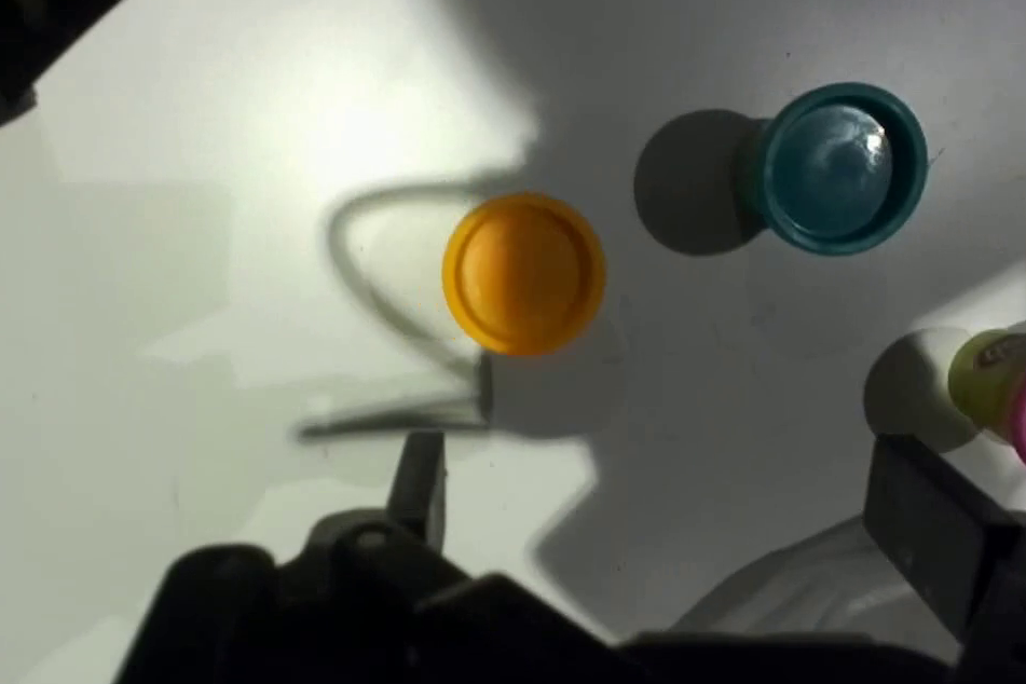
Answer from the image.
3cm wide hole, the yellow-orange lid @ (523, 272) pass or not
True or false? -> False
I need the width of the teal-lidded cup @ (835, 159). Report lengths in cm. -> roughly 5.2cm
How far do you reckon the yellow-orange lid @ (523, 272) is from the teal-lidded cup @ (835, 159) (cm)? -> I get 10.1cm.
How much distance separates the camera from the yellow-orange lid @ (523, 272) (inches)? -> It's roughly 9.7in from the lens.
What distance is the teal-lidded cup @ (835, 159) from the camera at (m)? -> The depth is 0.242m.
